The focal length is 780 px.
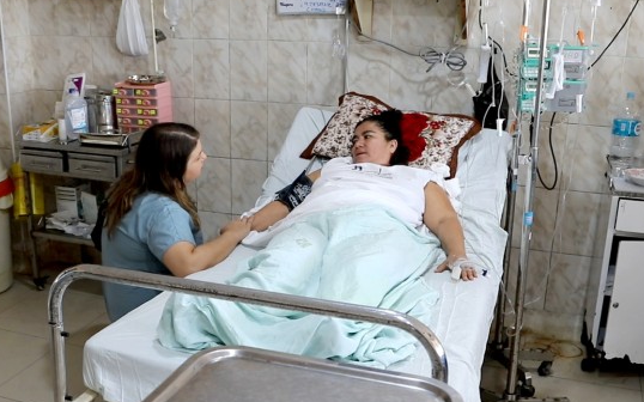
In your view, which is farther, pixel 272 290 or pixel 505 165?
pixel 505 165

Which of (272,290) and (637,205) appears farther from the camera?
(637,205)

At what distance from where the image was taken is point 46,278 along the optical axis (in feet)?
13.2

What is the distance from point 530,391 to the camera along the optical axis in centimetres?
298

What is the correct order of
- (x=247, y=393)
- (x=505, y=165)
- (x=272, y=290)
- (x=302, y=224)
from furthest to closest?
(x=505, y=165) → (x=302, y=224) → (x=272, y=290) → (x=247, y=393)

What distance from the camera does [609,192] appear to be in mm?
3069

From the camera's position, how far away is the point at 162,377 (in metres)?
1.85

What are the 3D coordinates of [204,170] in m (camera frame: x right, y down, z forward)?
(-0.59, -0.15, 3.87)

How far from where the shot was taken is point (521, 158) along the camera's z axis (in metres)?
2.63

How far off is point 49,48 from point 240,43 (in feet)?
3.48

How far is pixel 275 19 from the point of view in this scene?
354 cm

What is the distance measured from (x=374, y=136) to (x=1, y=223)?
1993 millimetres

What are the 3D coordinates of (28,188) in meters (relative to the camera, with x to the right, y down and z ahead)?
(-1.46, -0.06, 3.84)

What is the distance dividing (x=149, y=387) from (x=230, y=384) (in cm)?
64

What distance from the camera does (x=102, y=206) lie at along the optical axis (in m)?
2.59

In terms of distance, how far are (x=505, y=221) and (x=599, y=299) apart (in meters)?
0.46

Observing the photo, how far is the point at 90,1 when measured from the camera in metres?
3.80

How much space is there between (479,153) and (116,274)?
6.31 feet

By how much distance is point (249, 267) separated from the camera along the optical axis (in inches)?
87.2

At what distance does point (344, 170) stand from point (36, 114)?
197 cm

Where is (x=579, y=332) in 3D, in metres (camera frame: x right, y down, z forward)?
(1.13, 0.57, 3.47)

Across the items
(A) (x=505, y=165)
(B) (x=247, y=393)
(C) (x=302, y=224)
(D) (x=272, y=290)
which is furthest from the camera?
(A) (x=505, y=165)

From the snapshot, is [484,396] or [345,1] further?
[345,1]
